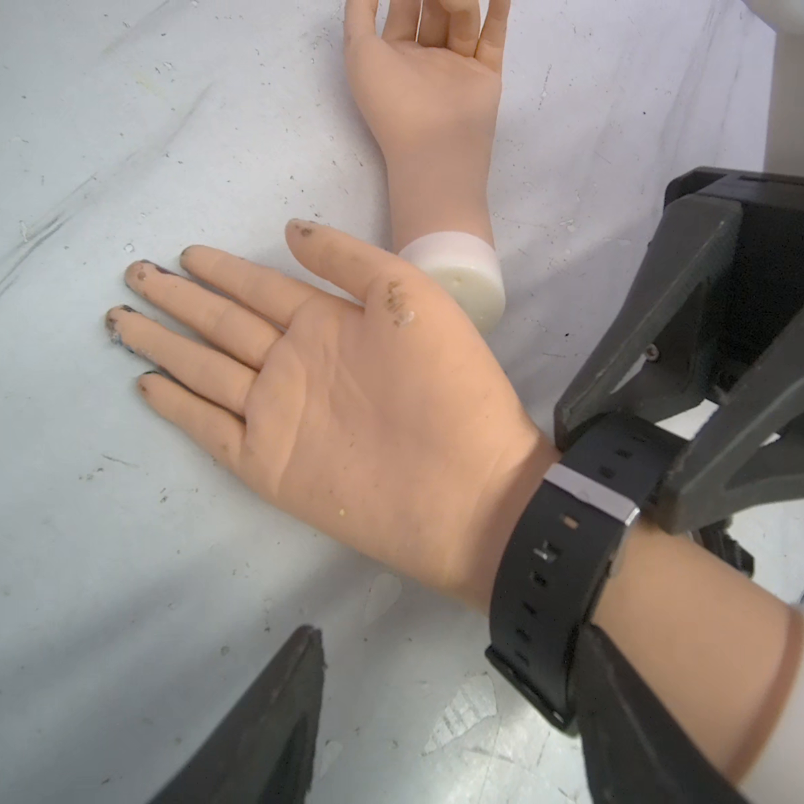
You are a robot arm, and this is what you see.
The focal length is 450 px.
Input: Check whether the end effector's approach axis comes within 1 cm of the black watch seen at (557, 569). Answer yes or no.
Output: No
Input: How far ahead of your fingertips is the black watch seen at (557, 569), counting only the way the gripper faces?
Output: About 0.8 cm
